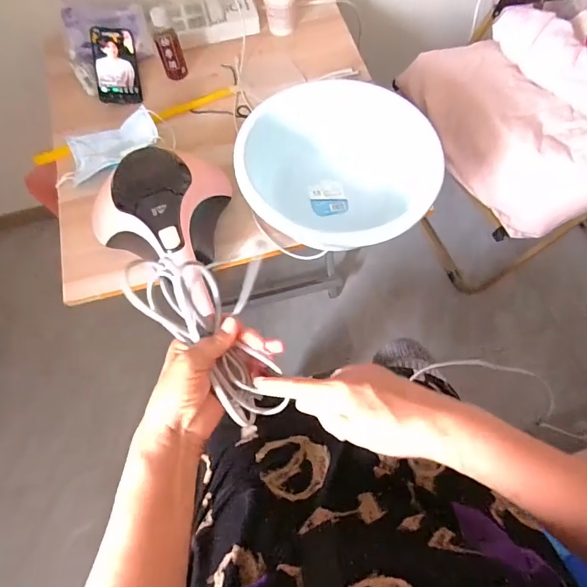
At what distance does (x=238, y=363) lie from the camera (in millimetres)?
405

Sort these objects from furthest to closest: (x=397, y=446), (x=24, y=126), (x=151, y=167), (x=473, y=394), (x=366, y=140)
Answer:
(x=24, y=126) → (x=473, y=394) → (x=366, y=140) → (x=151, y=167) → (x=397, y=446)

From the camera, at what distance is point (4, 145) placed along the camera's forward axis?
4.734 feet

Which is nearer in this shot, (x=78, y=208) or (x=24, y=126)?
(x=78, y=208)

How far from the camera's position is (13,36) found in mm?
1272

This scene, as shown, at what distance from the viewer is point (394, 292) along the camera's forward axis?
47.63 inches

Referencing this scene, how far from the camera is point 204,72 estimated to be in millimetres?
819

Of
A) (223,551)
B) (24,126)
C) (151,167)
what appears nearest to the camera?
(223,551)

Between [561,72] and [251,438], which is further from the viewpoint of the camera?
[561,72]

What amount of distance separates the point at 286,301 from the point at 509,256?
682 mm

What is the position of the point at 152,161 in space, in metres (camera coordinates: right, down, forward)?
(-0.196, -0.183, 0.572)

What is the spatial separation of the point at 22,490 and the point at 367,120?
4.163 ft

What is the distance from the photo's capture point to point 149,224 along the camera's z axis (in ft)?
1.739

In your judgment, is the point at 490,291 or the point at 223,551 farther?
the point at 490,291

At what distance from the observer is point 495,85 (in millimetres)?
881

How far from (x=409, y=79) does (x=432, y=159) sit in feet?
1.472

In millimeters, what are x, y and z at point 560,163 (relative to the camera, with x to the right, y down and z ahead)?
(486, -235, 747)

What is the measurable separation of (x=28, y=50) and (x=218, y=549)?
5.090 feet

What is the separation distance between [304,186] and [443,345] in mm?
672

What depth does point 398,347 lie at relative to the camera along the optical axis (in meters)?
0.651

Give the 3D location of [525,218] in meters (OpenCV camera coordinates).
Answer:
(0.444, -0.143, 0.785)

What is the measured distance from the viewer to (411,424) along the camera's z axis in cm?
32.1

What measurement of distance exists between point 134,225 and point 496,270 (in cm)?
112.3
